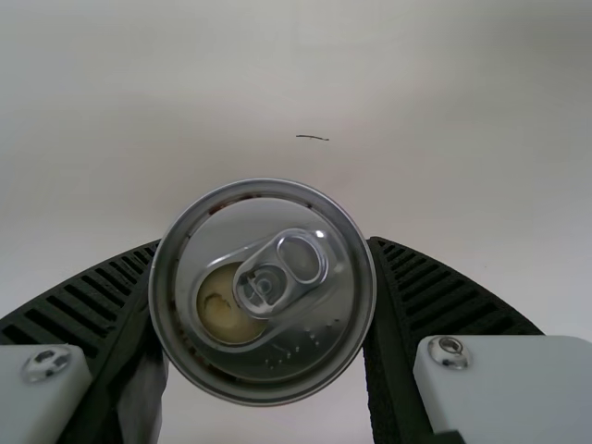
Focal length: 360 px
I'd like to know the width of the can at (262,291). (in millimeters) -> About 59 millimeters across.
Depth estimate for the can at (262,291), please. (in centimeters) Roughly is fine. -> Looks like 10 centimeters.
